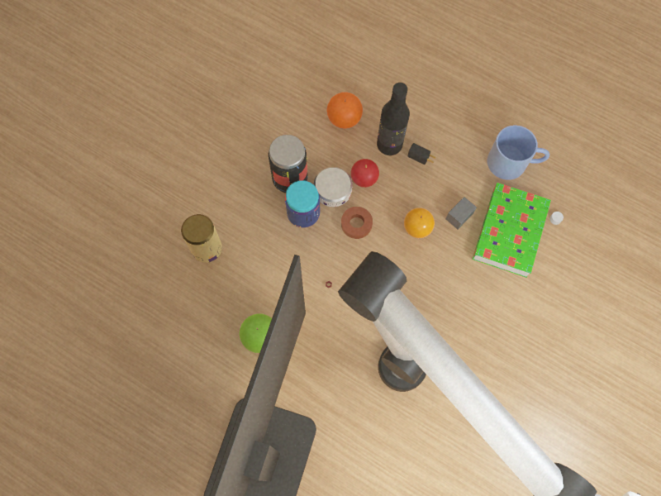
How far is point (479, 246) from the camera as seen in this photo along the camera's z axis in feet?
4.802

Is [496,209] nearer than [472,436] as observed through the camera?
No

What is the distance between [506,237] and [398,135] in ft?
1.042

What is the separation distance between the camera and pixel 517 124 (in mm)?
1597

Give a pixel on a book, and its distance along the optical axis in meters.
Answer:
(511, 230), 1.477 meters

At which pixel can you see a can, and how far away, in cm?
(333, 186), 150.3 cm

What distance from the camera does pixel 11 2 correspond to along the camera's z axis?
66.77 inches

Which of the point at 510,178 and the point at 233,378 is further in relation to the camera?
the point at 510,178

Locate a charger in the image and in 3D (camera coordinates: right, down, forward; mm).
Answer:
[420,154], at (199, -208, 1529)

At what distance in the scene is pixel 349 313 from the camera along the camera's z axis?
1.446 meters

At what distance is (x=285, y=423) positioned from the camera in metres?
1.361

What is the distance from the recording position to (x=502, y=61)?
165.2 centimetres

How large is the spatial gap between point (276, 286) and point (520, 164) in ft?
1.914

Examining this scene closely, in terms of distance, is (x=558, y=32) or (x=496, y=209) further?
(x=558, y=32)

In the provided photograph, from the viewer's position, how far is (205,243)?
4.504ft

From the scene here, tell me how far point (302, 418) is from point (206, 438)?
195 millimetres

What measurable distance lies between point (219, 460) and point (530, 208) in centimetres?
83.3

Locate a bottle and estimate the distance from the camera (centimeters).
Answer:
(393, 121), 143.0 centimeters

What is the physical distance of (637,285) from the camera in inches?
57.94

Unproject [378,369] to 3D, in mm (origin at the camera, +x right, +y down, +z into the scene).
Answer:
(98, 246, 1390)

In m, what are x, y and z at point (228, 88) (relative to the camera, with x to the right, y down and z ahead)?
(-0.240, -0.377, 1.622)
